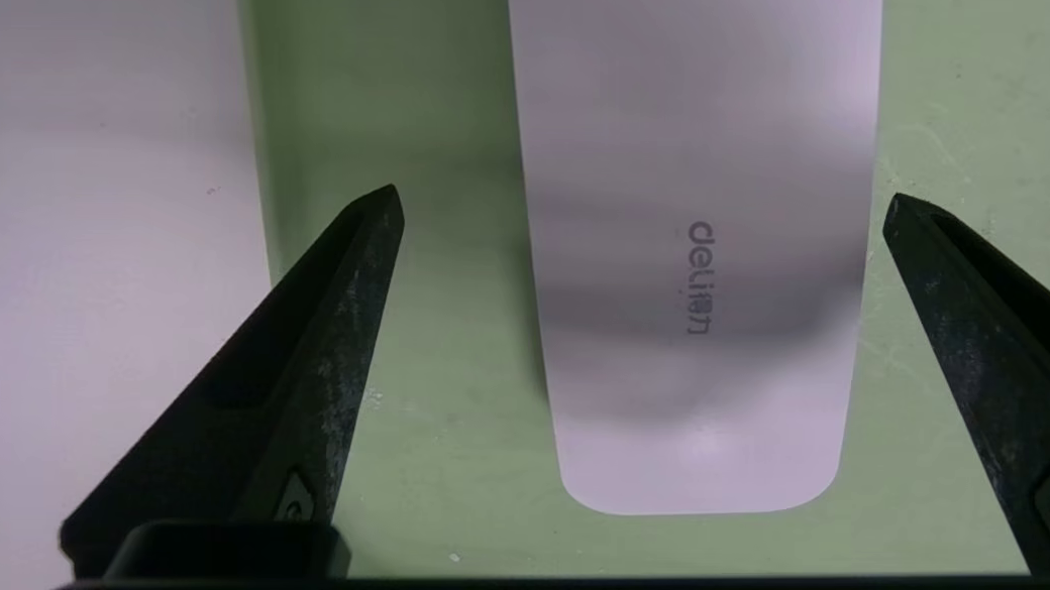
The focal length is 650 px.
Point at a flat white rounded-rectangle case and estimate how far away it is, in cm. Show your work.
Pixel: (700, 187)
Endpoints: (526, 203), (871, 185)
Span in the image = √((871 − 526)² + (203 − 185)²) = 345 px
Real span ≈ 6.0 cm
Distance = focal length × real span ÷ span in the image = 650 × 6.0 ÷ 345 = 11.3 cm
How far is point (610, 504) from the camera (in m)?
0.148
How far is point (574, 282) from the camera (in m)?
0.120
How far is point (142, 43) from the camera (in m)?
0.140
